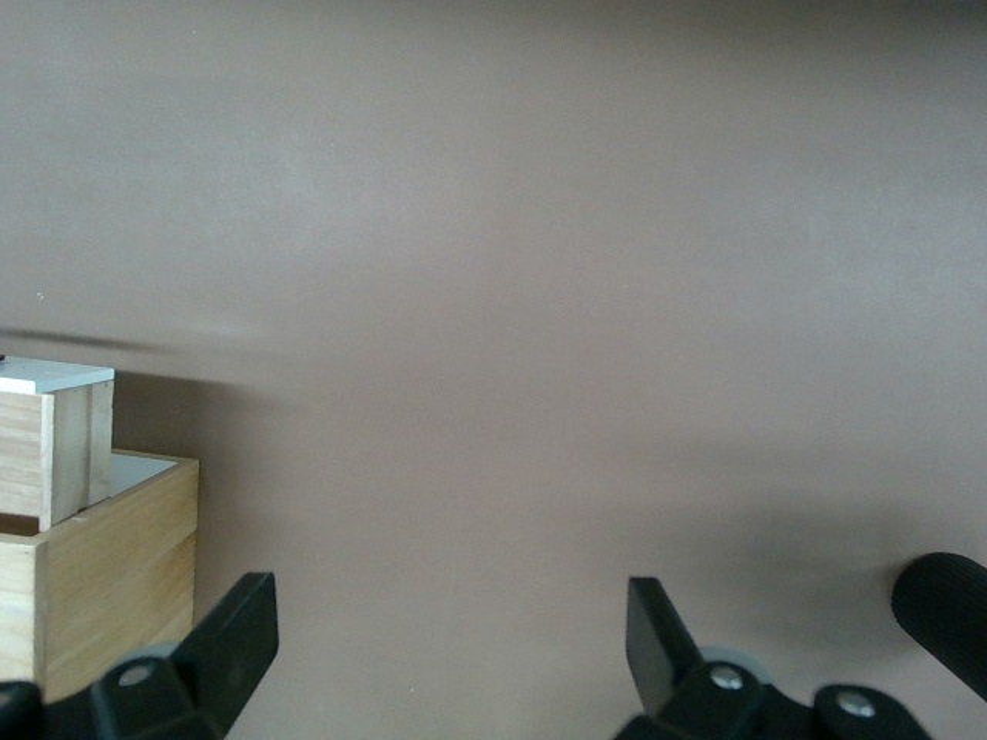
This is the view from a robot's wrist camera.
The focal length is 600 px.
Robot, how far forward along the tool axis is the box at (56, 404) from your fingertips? Roughly 25.9cm.
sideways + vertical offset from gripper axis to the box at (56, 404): Left by 29.8cm, then up by 0.7cm.
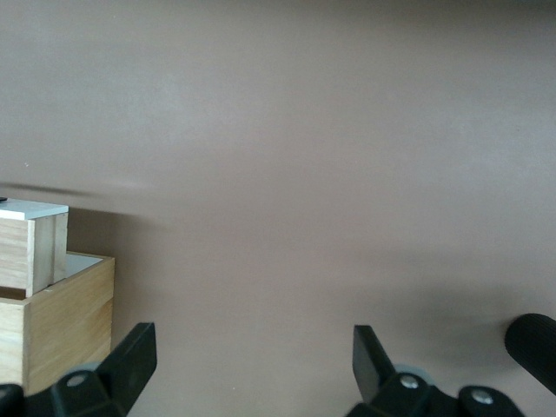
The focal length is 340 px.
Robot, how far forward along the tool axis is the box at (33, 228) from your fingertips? Roughly 25.4cm.
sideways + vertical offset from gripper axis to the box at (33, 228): Left by 29.3cm, then up by 0.8cm.
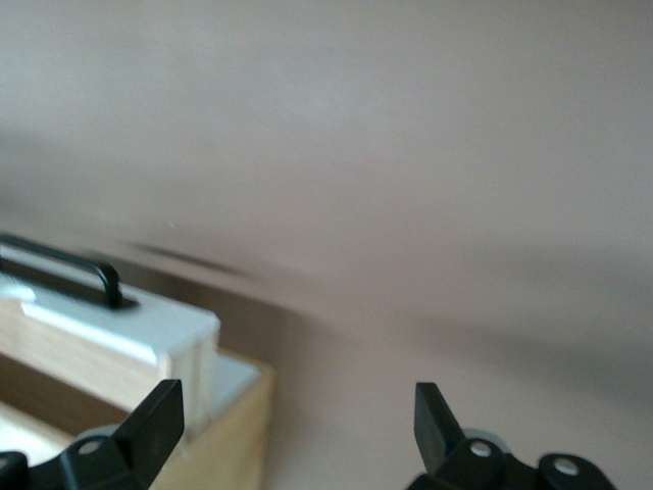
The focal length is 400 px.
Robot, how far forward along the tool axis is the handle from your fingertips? Roughly 17.0cm.
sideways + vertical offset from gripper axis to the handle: Left by 17.6cm, then up by 2.1cm.
